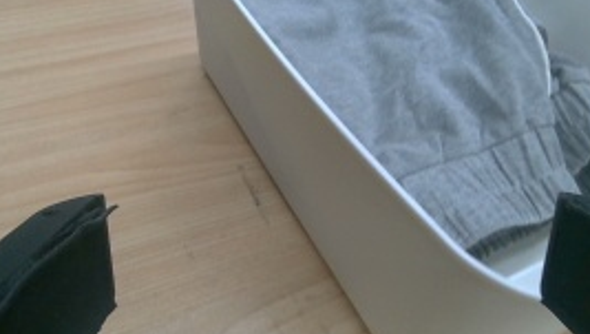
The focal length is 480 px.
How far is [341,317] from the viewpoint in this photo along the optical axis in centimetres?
21.6

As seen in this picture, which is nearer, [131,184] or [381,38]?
[131,184]

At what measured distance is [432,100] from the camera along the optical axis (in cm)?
24.9

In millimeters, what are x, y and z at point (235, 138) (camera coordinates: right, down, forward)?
(-35, -17, 282)

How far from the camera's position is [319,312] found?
21.6 cm

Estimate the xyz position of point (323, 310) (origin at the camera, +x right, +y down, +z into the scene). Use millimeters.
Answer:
(13, 66, 217)

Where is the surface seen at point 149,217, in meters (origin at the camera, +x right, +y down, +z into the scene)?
(-0.074, 0.026, 0.238)

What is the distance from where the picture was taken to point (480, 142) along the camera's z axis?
241mm

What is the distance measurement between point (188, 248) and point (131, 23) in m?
0.196

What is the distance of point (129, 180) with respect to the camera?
0.827 feet

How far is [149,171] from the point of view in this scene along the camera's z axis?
257 mm

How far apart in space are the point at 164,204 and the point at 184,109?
73mm

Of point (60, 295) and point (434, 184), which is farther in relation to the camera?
point (434, 184)

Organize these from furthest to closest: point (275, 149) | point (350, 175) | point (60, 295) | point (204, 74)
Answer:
point (204, 74), point (275, 149), point (350, 175), point (60, 295)

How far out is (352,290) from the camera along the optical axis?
0.684ft

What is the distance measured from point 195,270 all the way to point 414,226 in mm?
119

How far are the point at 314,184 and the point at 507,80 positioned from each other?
0.406 ft

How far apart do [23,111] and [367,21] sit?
210 millimetres

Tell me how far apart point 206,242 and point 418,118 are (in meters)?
0.123

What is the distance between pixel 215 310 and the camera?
210 mm

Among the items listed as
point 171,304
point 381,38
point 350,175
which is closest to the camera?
point 350,175

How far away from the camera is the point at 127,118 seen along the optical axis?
282mm

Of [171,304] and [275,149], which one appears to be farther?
[275,149]
